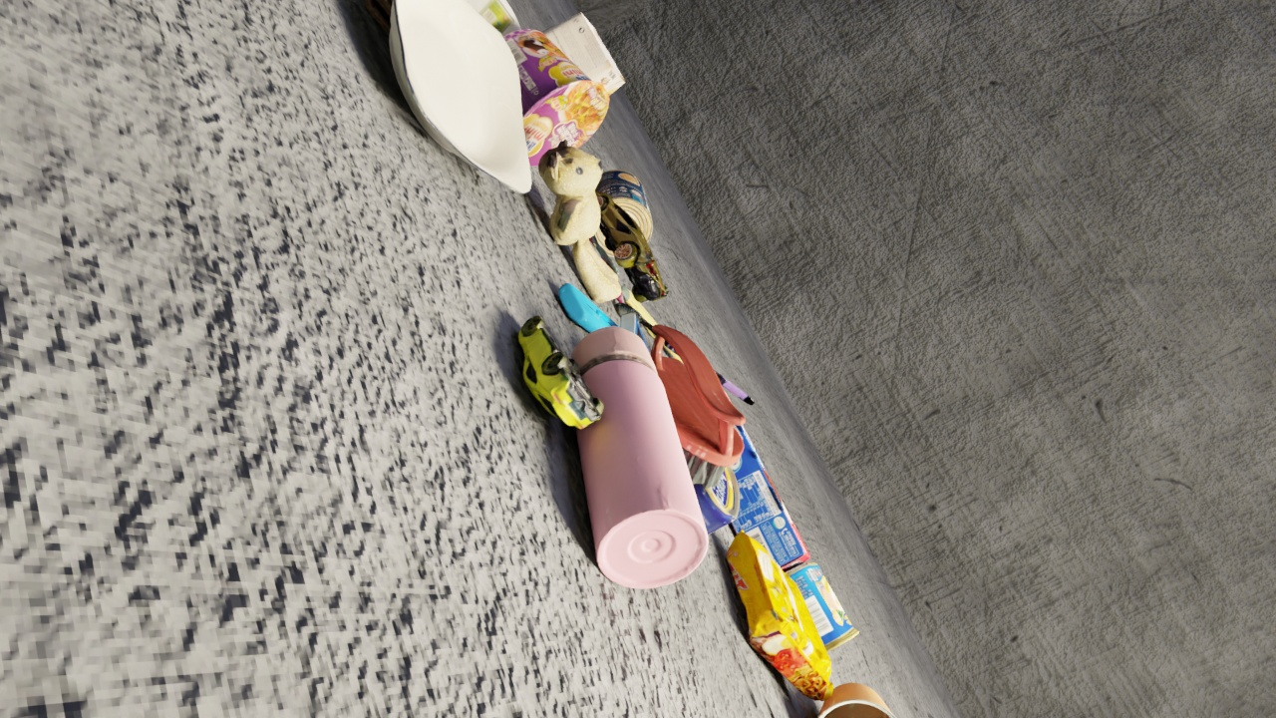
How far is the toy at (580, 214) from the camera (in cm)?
87.2
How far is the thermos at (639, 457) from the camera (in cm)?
60.0
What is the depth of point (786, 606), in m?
0.78
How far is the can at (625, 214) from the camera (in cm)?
109.5
